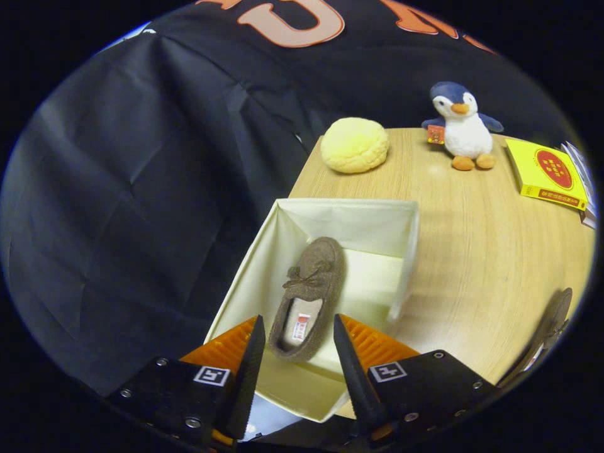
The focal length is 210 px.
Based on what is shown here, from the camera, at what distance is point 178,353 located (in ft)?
1.696

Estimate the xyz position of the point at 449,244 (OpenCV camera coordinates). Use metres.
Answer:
(0.256, 0.032, 0.291)

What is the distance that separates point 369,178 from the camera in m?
0.459

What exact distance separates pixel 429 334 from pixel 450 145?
417 millimetres

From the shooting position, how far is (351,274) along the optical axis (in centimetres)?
33.6

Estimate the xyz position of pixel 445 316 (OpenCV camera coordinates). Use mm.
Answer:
(222, 155, 230)

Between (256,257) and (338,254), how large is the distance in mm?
118

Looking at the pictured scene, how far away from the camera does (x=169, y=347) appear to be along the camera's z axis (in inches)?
19.52

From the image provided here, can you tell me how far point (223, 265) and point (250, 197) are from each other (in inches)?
14.31

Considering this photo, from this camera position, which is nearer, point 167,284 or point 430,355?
point 430,355

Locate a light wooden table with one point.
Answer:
(474, 251)

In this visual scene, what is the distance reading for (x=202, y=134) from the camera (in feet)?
2.087

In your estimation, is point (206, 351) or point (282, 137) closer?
point (206, 351)

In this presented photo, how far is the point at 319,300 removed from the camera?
0.902 ft

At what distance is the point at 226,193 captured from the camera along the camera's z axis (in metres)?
0.738

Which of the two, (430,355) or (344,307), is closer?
(430,355)

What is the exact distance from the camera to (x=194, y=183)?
629 mm

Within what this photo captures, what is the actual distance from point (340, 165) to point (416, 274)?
11.97 inches
